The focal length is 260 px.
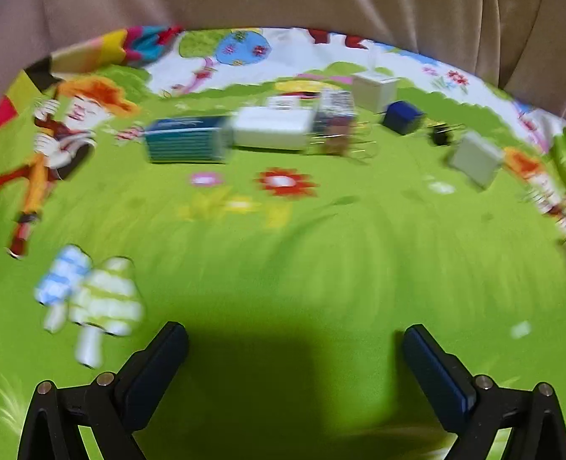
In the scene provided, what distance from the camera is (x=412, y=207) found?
0.164 m

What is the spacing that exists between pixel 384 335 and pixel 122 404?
112 mm

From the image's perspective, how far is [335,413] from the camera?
87mm

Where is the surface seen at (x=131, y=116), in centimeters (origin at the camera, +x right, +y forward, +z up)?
(-19.4, 26.9, 14.9)

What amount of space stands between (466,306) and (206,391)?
0.143m

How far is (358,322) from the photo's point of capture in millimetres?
114

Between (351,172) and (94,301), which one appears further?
(351,172)

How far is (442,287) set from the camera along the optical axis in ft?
0.408

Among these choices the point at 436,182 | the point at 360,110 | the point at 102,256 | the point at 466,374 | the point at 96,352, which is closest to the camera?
the point at 466,374

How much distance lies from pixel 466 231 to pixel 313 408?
153 millimetres

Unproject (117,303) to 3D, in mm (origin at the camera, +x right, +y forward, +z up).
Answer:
(-92, 119, -39)

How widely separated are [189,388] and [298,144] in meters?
0.176

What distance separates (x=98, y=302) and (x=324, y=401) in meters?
0.132

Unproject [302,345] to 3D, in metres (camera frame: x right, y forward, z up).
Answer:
(0.008, 0.108, -0.052)

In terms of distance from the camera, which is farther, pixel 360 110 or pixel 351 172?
pixel 360 110

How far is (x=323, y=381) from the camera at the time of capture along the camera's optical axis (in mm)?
97

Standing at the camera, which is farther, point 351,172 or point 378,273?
point 351,172

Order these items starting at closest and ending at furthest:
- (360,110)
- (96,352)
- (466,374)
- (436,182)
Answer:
(466,374)
(96,352)
(436,182)
(360,110)

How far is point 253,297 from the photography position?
12.4 cm

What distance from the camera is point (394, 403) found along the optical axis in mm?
88

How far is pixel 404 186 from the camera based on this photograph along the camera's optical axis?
0.178m

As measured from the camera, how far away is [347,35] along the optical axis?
357mm

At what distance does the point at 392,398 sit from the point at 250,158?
0.606 ft
